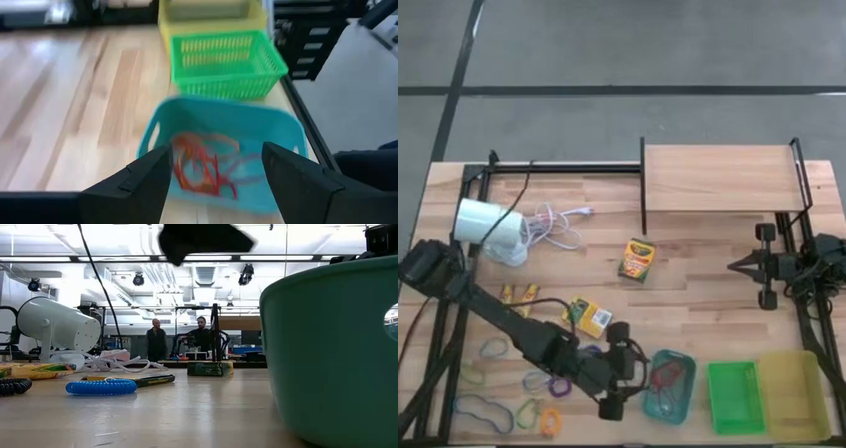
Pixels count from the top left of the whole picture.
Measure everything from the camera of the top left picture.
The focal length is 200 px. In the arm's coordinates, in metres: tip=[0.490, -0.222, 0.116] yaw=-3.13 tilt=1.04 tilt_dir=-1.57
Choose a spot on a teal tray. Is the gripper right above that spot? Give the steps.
Teal tray: at (286, 127)
Going straight down, the gripper lands at: (208, 203)
Offset right in the picture ~ 0.082 m
Offset up in the picture ~ 0.070 m
Picture right, in the arm's axes = (cos(yaw), sin(yaw)) = (cos(-3.13), sin(-3.13)) = (-1.000, -0.012)
Picture up, in the arm's axes = (-sin(yaw), cos(yaw)) = (0.012, -1.000)
Move = offset right * picture right + offset up * picture up = 0.082 * (-1.000, -0.012) + 0.070 * (0.012, -1.000) = (-0.081, -0.071) m
Target = tip + move = (0.490, -0.222) + (-0.081, -0.071) = (0.409, -0.293) m
Length of the move = sqrt((-0.081)**2 + (-0.071)**2) = 0.108 m
Lined up (within 0.02 m)? 0.108 >= 0.02, so no
